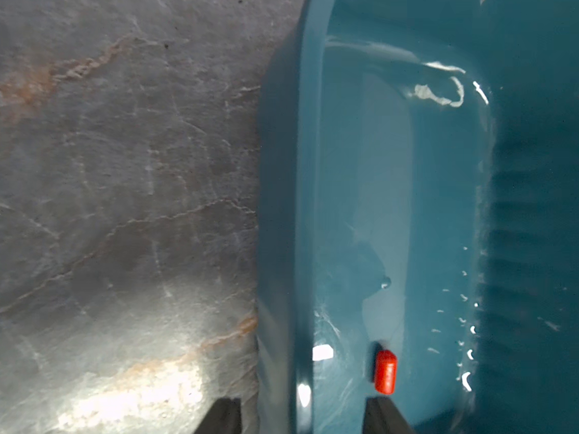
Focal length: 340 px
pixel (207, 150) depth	5.2 inches
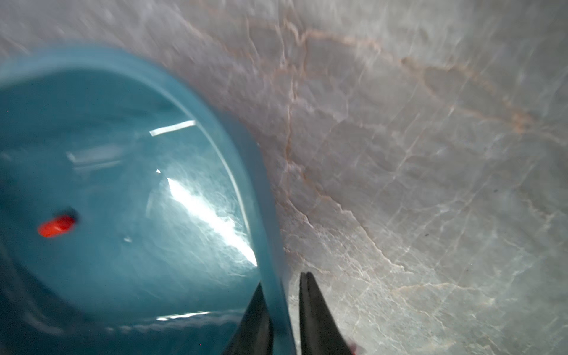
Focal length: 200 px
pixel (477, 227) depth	4.8 inches
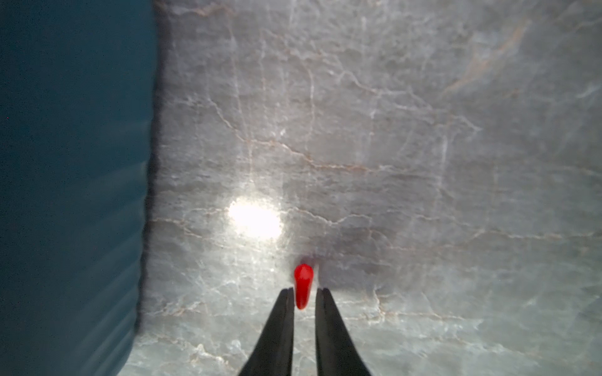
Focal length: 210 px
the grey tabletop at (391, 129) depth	3.0 inches
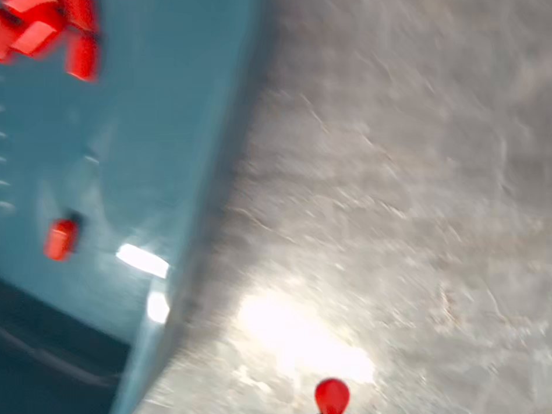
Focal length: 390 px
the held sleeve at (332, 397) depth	3.6 inches
